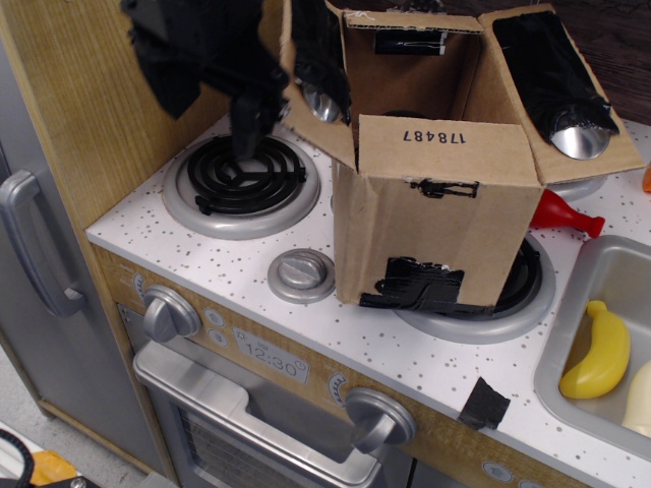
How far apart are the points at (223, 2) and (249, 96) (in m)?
0.047
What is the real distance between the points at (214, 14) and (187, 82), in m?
0.086
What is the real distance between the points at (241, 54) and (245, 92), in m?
0.018
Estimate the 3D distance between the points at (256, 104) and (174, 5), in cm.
6.0
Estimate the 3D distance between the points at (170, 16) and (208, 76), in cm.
4.1
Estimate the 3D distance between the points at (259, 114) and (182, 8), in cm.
6.5
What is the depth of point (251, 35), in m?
0.315
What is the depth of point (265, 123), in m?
0.356
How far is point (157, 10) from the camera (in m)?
0.322
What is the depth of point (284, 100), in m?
0.319
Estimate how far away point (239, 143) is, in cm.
34.5
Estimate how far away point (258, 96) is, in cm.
31.2
